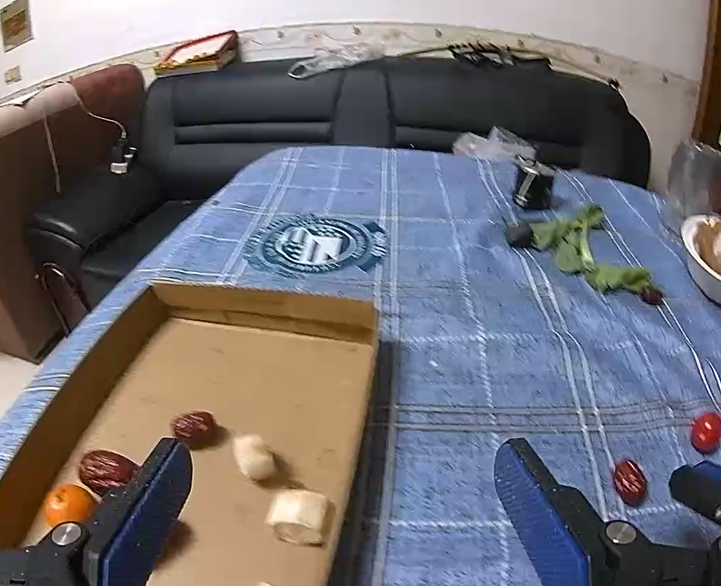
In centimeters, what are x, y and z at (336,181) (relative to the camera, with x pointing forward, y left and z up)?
(61.4, 3.4, 16.2)

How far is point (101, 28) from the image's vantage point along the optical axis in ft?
4.839

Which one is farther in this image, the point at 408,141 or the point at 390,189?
the point at 408,141

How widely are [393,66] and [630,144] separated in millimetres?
834

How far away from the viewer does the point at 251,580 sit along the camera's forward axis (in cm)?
18.5

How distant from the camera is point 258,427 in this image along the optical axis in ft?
0.888

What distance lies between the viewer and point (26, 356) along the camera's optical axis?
4.225 ft

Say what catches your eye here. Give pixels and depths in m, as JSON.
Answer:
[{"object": "shallow cardboard box", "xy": [277, 308], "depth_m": 0.339}, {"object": "date", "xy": [630, 480], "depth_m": 0.216}, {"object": "tomato", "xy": [705, 431], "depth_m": 0.234}, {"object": "blue checked tablecloth", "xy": [487, 357], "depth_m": 0.325}, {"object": "small dark jar", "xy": [532, 186], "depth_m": 0.533}, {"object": "black sofa", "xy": [382, 112], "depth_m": 1.298}]

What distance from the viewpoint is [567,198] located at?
1.925 feet

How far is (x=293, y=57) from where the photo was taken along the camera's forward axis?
58.28 inches

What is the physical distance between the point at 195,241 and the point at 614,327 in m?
0.447

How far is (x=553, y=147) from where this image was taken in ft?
4.101

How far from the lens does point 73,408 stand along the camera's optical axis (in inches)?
9.94

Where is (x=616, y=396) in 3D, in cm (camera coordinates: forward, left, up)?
(28.9, -20.3, -7.7)

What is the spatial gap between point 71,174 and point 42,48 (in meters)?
1.100

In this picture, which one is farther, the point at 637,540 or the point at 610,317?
the point at 610,317

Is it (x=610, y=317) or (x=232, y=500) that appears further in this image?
(x=610, y=317)

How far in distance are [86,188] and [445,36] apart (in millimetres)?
1393
